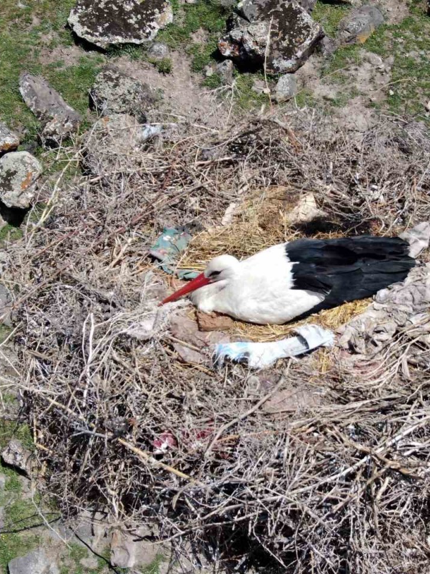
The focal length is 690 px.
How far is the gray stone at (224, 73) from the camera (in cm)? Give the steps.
Edge pixels: (225, 59), (225, 85)
Actual span ≈ 24.4 cm
Span in the image = 85 - 59 = 26 px
Distance = focal length · actual span / span in the image = 690 · 24.4 / 26 = 647.5 cm
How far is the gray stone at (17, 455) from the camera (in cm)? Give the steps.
Edge pixels: (0, 454), (31, 470)
Actual span ≈ 23.8 cm
Span in the image = √((31 - 0)² + (470 - 454)²) = 35 px
Distance = focal length · actual span / span in the image = 690 · 23.8 / 35 = 469.2 cm
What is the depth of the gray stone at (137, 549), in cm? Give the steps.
Edge pixels: (110, 549), (159, 549)
Actual span ≈ 32.1 cm
Span in the image = 159 - 110 = 49 px
Distance = focal length · actual span / span in the image = 690 · 32.1 / 49 = 452.0 cm
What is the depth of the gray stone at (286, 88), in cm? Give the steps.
Edge pixels: (284, 74), (284, 101)
Actual span ≈ 25.6 cm
Span in the image = 101 - 74 = 27 px
Distance = focal length · actual span / span in the image = 690 · 25.6 / 27 = 654.2 cm
